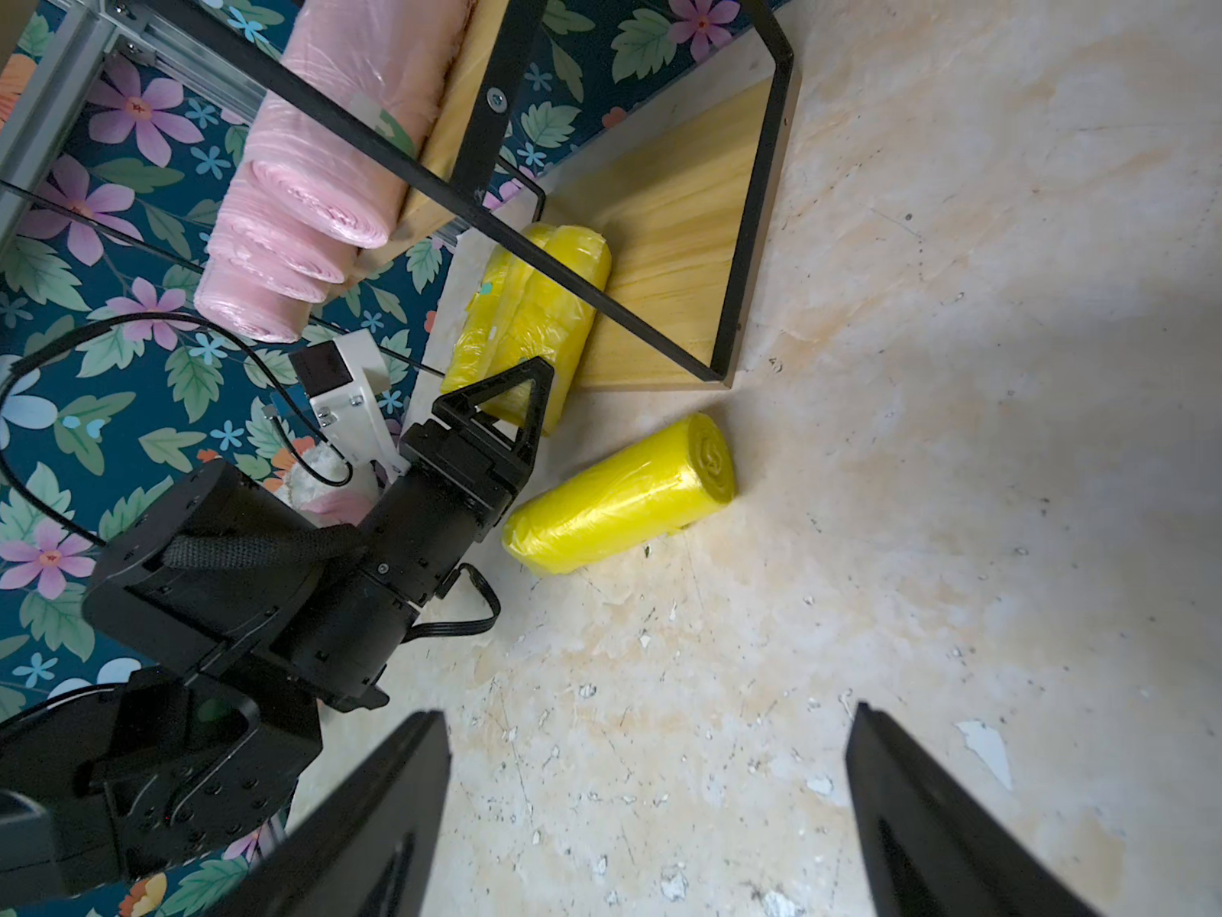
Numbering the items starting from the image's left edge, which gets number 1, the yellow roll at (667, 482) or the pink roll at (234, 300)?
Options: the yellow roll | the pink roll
the pink roll
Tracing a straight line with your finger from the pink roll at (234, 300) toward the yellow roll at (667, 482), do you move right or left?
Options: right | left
right
